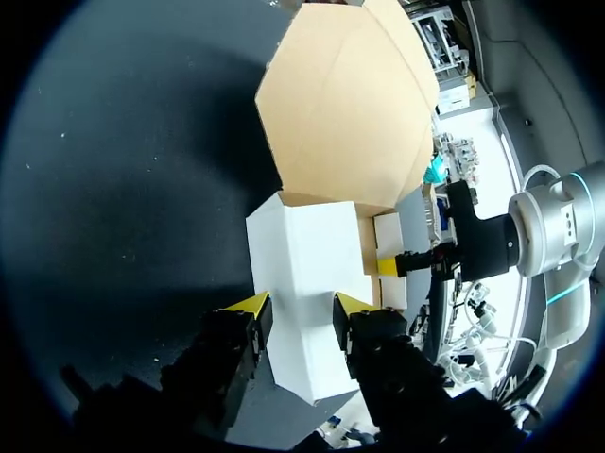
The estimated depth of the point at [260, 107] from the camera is 7.1 cm.
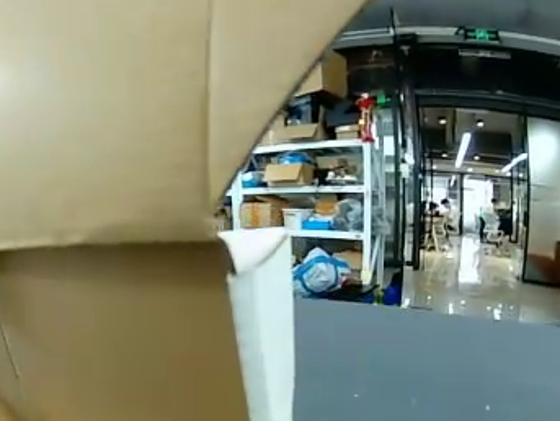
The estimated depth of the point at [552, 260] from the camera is 381.6 cm.
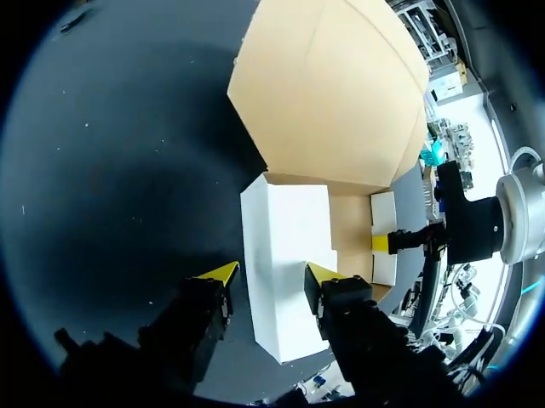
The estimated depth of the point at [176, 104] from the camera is 11.8 cm.
